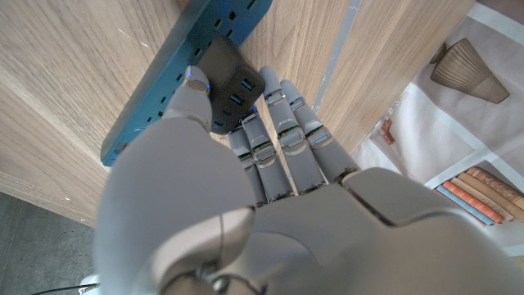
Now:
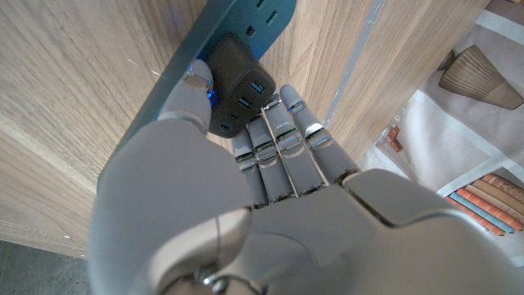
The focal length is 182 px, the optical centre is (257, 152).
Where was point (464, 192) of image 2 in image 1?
[450, 184]
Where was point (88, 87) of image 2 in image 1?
[83, 53]
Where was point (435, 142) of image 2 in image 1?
[425, 135]
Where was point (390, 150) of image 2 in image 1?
[382, 143]
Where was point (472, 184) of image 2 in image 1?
[457, 177]
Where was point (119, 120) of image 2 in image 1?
[113, 88]
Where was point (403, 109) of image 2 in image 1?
[396, 101]
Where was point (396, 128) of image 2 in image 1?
[389, 120]
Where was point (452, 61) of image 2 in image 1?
[444, 54]
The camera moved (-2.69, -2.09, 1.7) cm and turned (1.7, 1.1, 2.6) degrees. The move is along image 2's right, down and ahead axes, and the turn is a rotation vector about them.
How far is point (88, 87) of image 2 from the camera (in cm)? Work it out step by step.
Match in image 1: (83, 53)
Lens distortion: small, but non-square pixels can throw off triangulation
Depth: about 14.0 cm
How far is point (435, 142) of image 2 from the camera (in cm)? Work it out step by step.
Match in image 1: (425, 135)
Lens distortion: small
With the camera's turn undone = (425, 135) rotated by (-1.7, -1.1, -2.6) degrees = (417, 133)
Shift in x = 417 - 435 = -18 px
Pixels from centre = 417 - 257 = 160 px
Depth = (focal length * move right - pixels from centre * move ahead) / shift = (182 * (-2.69) - 160 * 1.7) / (-18) = (-489.58 - 272) / (-18) = -761.58 / (-18) = 42.3 cm
